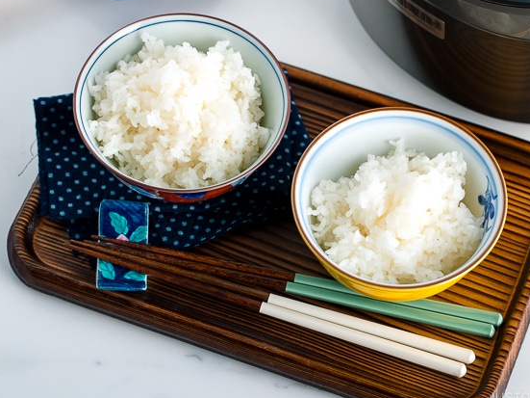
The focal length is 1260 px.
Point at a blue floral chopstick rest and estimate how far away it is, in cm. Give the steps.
Pixel: (126, 229)
Edge pixels: (118, 290), (125, 200)
Size in the image = √((125 - 118)² + (290 - 200)²) = 90 px
True size ≈ 5.0 cm
Depth = focal length · true size / size in the image = 1260 · 5.0 / 90 = 70.0 cm
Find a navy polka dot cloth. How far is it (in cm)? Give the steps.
Pixel: (166, 220)
Edge pixels: (39, 172), (290, 200)
Size in the image = √((290 - 39)² + (200 - 172)²) = 253 px
True size ≈ 14.2 cm
Depth = focal length · true size / size in the image = 1260 · 14.2 / 253 = 70.7 cm
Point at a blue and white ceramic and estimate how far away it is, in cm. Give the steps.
Pixel: (376, 141)
Edge pixels: (299, 162), (505, 202)
Size in the image = √((505 - 299)² + (202 - 162)²) = 210 px
True size ≈ 11.4 cm
Depth = focal length · true size / size in the image = 1260 · 11.4 / 210 = 68.4 cm
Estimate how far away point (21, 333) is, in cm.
69.2
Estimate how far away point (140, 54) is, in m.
0.719
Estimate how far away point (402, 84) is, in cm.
77.3
